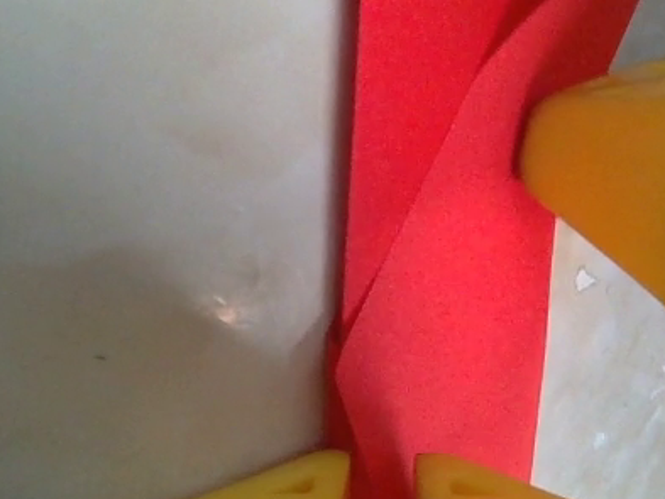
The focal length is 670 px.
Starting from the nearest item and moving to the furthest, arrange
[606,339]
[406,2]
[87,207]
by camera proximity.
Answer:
[87,207] → [406,2] → [606,339]

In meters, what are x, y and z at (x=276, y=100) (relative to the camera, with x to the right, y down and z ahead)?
(-0.006, -0.017, 0.075)

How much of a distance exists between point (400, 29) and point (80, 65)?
0.041 m

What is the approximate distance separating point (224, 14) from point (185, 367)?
0.125 ft

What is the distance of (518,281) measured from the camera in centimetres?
11.9

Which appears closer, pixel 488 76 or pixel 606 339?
pixel 488 76

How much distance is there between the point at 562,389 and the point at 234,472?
0.091m

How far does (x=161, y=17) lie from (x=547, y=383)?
0.368 ft

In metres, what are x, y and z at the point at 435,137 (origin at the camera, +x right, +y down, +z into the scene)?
(0.015, -0.016, 0.095)

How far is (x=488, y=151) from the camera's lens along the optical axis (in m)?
0.105

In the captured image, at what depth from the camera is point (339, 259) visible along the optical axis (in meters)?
0.088

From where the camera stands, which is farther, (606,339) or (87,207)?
(606,339)

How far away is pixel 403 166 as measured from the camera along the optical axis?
0.300 feet

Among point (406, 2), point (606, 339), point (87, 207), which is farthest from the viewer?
point (606, 339)

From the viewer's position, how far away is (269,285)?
0.265 feet

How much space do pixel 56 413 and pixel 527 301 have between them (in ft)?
0.277

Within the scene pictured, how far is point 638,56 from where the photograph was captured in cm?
13.7

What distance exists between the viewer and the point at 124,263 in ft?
0.220

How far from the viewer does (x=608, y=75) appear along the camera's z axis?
0.395ft

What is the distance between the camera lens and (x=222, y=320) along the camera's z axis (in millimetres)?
77

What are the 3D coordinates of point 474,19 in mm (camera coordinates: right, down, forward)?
(21, -33, 94)
